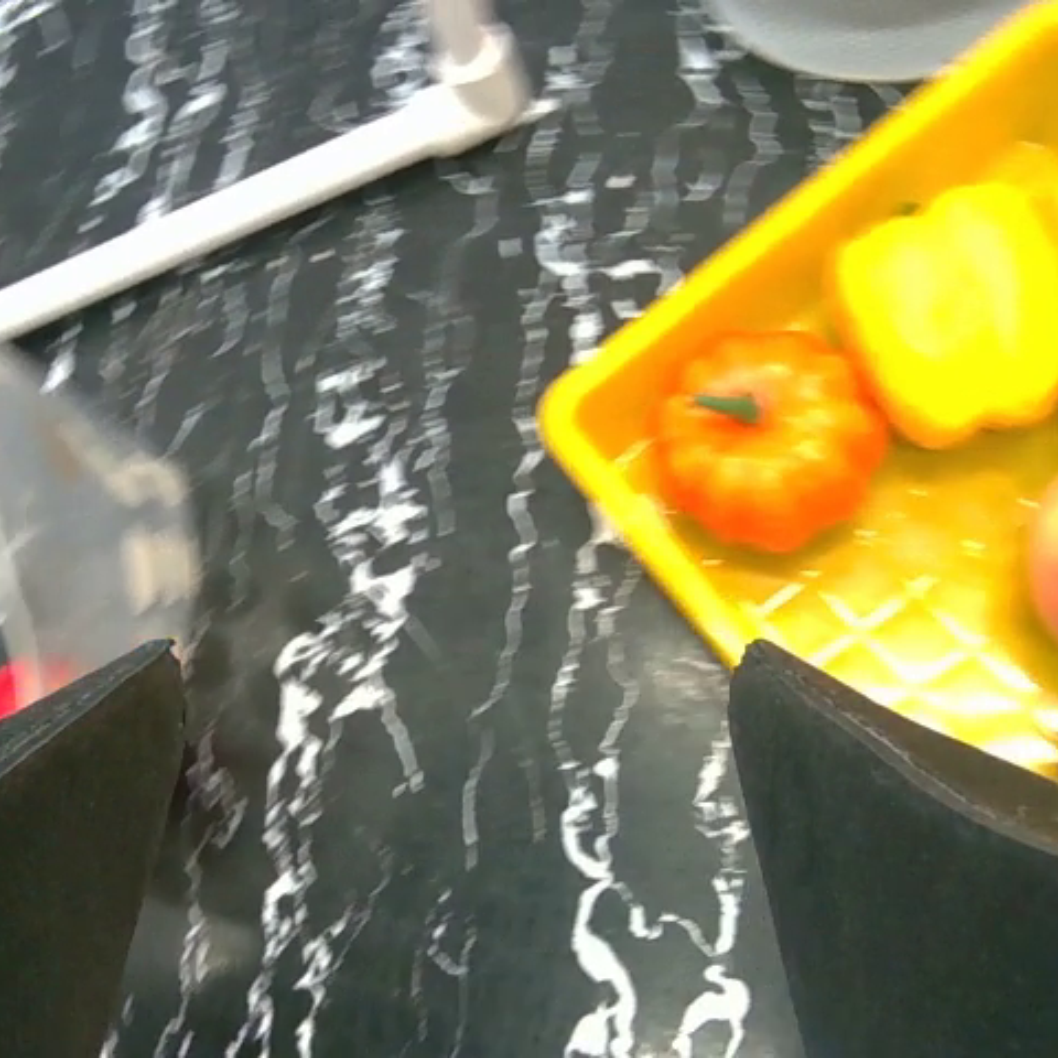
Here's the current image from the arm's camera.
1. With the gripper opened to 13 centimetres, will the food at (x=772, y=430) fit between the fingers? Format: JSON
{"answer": true}
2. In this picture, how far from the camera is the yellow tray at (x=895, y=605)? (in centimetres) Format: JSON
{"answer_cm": 35.4}
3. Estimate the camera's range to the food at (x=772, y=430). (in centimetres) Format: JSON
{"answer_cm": 33.5}
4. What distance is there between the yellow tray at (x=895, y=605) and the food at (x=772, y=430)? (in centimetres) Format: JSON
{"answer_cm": 8.4}
